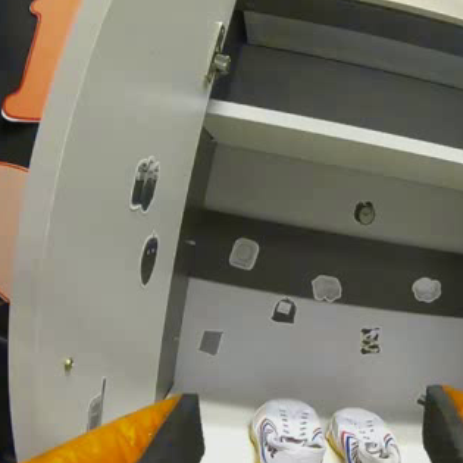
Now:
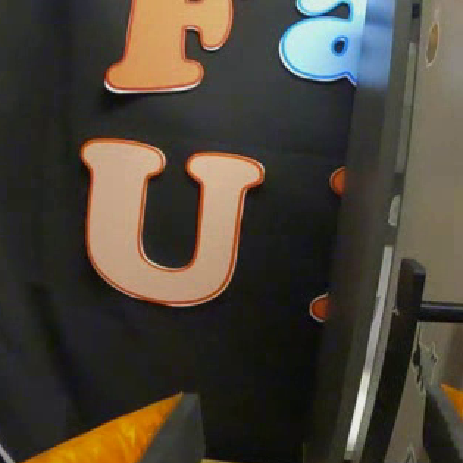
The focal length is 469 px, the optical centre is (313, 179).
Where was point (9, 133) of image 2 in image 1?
out of view
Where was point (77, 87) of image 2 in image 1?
out of view
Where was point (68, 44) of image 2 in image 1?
out of view
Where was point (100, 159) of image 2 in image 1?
out of view
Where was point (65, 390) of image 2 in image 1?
out of view
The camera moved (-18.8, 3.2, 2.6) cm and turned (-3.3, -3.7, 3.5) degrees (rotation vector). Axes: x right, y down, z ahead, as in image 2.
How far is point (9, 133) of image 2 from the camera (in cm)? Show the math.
Match in image 1: out of view, so can't triangulate
Depth by eye: about 73.2 cm
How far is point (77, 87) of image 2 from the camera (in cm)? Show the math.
Match in image 1: out of view, so can't triangulate
Depth by eye: about 76.5 cm
